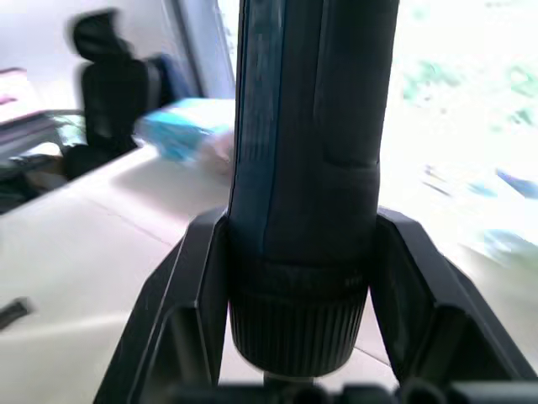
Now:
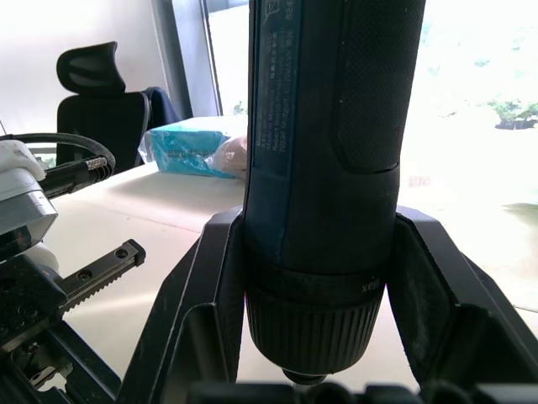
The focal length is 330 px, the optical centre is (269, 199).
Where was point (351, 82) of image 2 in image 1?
on the gripper
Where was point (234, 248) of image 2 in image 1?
on the gripper
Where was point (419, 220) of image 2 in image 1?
on the gripper
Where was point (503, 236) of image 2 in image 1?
hidden
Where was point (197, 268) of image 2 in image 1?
on the gripper
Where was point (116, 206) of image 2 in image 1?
[104, 200]
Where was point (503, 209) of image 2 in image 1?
hidden
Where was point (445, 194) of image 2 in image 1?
hidden
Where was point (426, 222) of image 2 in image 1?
on the gripper
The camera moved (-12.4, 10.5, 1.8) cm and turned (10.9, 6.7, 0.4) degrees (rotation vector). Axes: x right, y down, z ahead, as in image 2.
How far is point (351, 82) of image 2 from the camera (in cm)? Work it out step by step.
Match in image 1: it moves with the camera, so can't triangulate
Estimated depth ≈ 6.1 cm
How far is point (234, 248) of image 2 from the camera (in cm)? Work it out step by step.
Match in image 1: it moves with the camera, so can't triangulate
Estimated depth ≈ 7.5 cm
